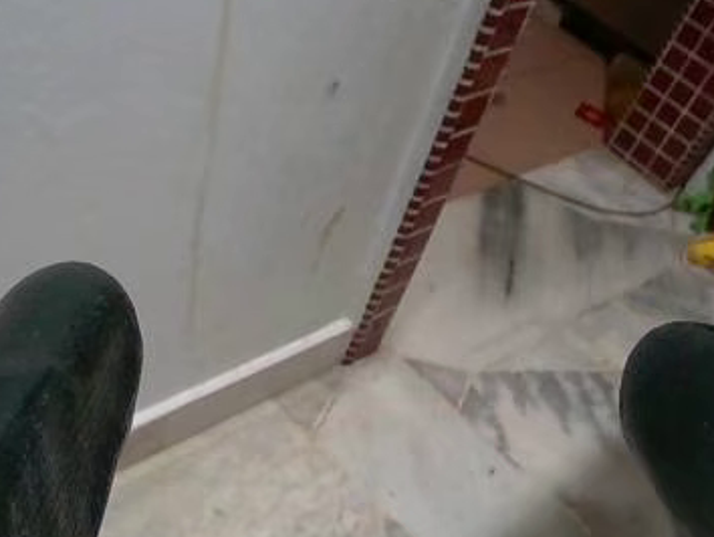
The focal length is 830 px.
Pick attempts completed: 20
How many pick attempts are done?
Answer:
20 pick attempts
Camera-to-surface at <53, 529> range in mm?
Answer:
71 millimetres
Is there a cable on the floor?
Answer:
Yes, a thin one.
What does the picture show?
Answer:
A tilted view of a pale, marked wall with a skirting board, dark red tiles along its edge, a grey and white marble floor with a thin cable, and two dark gripper fingertips in front.
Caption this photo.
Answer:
A pale wall with a red-tiled edge beside a marble floor, seen between two dark gripper fingers.
What's the camera depth reading for the white skirting board at <234, 384> in mm?
Answer:
970 millimetres
